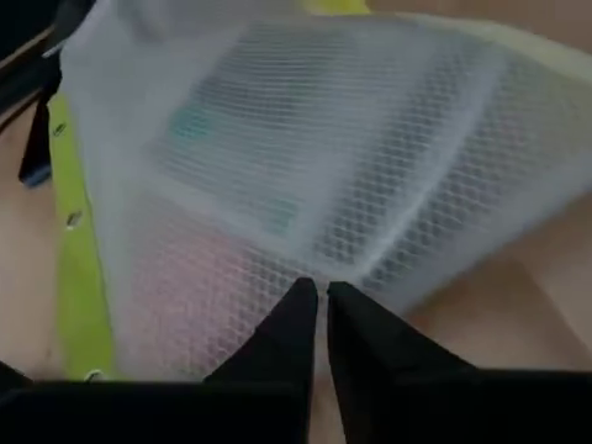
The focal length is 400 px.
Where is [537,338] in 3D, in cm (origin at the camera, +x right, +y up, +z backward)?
(7.9, -3.8, -13.5)

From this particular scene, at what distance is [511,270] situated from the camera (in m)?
0.149

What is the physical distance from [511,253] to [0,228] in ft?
1.201

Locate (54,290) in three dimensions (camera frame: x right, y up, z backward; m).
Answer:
(-0.153, -0.044, -0.244)

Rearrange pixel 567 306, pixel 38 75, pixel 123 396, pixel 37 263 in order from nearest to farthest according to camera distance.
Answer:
1. pixel 123 396
2. pixel 567 306
3. pixel 37 263
4. pixel 38 75

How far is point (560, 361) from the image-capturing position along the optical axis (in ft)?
0.424

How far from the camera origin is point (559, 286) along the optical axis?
0.141 metres

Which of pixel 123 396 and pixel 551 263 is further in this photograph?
pixel 551 263

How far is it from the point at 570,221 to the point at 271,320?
13.0cm

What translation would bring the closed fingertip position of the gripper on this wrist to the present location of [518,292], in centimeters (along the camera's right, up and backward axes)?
(7.4, -0.5, -3.5)

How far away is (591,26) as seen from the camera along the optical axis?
0.635 ft

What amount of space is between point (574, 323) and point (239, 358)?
12.2cm

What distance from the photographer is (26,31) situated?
3.199ft

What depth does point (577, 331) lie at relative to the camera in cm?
13.2

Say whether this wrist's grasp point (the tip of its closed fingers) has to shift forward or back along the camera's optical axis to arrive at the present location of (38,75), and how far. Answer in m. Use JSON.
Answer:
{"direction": "forward", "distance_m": 0.336}

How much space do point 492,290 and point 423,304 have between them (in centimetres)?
2.5

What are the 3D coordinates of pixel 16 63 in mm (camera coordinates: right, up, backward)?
(-357, 203, -487)

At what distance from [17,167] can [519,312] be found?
1.381 feet

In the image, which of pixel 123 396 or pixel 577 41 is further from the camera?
pixel 577 41

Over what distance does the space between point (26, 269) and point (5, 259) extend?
1.40 inches

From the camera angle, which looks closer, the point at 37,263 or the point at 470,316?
the point at 470,316

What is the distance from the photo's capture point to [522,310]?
141mm

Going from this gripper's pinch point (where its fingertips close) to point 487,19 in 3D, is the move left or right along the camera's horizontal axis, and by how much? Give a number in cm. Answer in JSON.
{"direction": "right", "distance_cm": 10.0}

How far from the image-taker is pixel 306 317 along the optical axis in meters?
0.078

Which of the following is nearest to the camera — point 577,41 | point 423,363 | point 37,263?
point 423,363

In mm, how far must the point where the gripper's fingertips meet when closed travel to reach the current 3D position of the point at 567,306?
90

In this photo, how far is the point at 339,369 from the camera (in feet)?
0.272
